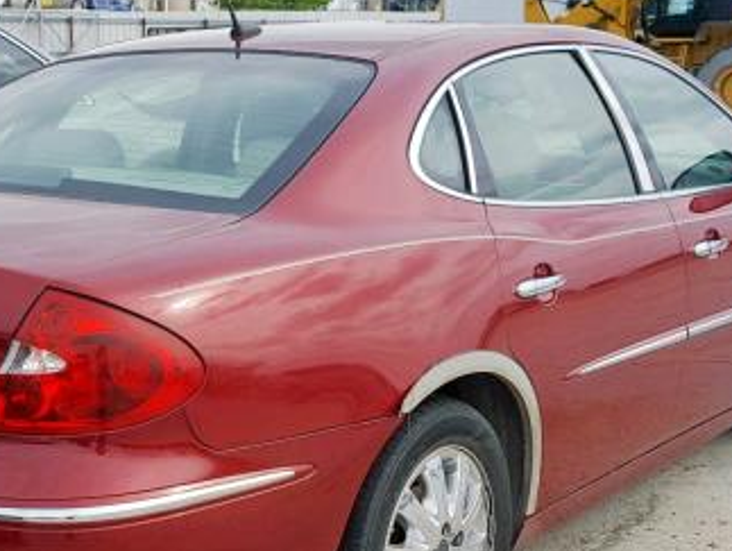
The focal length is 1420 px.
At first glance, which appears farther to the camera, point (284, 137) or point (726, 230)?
point (726, 230)

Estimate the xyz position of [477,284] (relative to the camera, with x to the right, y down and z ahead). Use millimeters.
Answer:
(243, 21, 3190)

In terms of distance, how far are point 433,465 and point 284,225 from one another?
0.64m

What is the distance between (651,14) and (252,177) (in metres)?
18.2

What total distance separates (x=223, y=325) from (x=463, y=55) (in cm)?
129

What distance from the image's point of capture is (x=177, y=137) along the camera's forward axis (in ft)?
11.0

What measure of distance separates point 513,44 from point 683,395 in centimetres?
113

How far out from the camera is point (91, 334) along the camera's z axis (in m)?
2.45

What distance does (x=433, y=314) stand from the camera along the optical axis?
3.04 m

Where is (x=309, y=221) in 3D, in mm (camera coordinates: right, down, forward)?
(-117, -111, 2927)

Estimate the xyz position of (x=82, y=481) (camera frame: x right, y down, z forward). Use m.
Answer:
(-0.49, 0.35, 2.41)

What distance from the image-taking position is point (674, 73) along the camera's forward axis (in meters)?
4.65

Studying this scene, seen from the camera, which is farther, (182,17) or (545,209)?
(182,17)

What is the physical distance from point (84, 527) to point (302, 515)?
0.49 m

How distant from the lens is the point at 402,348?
9.65 ft

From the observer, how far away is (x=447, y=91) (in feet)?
11.3

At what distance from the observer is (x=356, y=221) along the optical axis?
300 cm

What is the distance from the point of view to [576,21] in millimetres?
21349

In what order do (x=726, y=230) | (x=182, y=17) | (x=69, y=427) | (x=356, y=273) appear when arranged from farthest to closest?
(x=182, y=17), (x=726, y=230), (x=356, y=273), (x=69, y=427)

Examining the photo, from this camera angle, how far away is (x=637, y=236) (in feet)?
12.7

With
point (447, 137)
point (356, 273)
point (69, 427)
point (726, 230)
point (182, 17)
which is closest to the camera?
point (69, 427)

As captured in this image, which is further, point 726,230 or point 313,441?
point 726,230

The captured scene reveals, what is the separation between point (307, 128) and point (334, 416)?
2.43 ft
